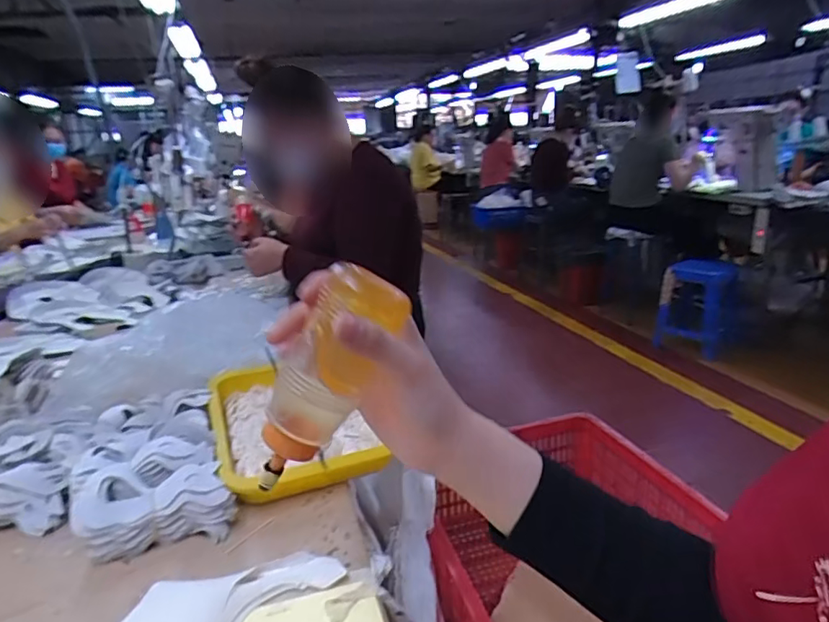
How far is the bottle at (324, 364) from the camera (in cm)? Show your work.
Edges: (378, 275), (259, 489)
Real size ≈ 14.0 cm
Size in pixels = √((378 − 259)² + (489 − 275)²) = 245 px
Focal length ≈ 550 px
Depth = focal length × real size ÷ size in pixels = 550 × 14.0 ÷ 245 = 31.4 cm
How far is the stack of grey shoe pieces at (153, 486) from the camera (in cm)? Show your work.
Edges: (71, 529), (231, 492)
Real size ≈ 17.6 cm
Size in pixels = √((231 − 71)² + (529 − 492)²) = 164 px
Depth = focal length × real size ÷ size in pixels = 550 × 17.6 ÷ 164 = 59.0 cm
